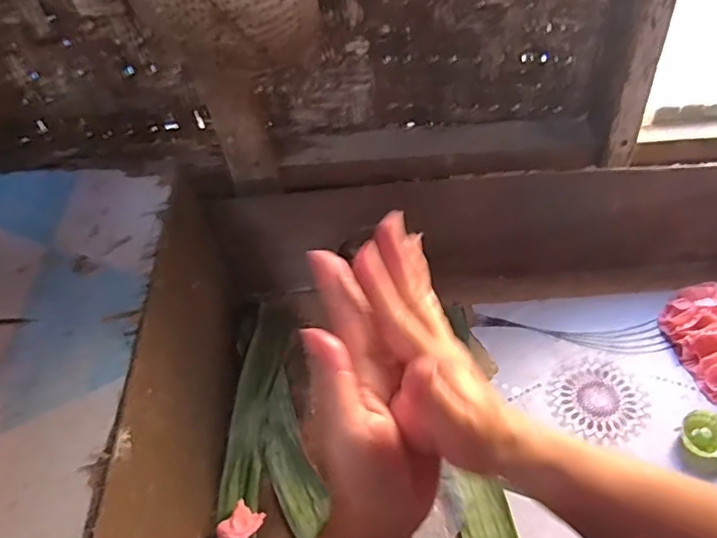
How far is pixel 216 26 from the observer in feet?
1.885

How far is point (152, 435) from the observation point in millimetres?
503

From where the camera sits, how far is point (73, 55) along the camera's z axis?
827 millimetres

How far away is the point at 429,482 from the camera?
29.3 cm

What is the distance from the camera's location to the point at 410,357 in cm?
31.4

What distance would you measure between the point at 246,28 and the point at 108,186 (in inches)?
9.19

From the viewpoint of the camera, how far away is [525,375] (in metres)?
0.725

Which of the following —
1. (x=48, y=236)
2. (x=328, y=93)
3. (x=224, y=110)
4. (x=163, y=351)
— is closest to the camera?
(x=163, y=351)

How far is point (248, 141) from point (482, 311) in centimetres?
38.8

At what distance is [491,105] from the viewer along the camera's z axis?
86.2 cm

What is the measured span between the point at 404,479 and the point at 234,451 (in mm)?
464

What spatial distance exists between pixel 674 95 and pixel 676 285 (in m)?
0.776

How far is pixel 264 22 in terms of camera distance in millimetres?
588

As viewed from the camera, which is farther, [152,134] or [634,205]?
[152,134]

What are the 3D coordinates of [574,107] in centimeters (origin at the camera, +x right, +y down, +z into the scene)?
(32.5, -23.5, 82.4)

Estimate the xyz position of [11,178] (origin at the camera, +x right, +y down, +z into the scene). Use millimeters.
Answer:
(-374, -92, 690)

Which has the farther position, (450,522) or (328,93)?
(328,93)

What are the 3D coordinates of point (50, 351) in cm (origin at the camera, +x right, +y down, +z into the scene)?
(-26.3, 7.6, 51.9)

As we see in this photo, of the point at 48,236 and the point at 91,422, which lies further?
the point at 48,236

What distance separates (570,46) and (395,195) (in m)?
0.316

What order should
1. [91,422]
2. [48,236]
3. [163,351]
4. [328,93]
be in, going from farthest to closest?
[328,93] > [48,236] > [163,351] > [91,422]

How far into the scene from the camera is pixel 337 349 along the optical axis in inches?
11.21

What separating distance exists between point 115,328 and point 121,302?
3.3 cm
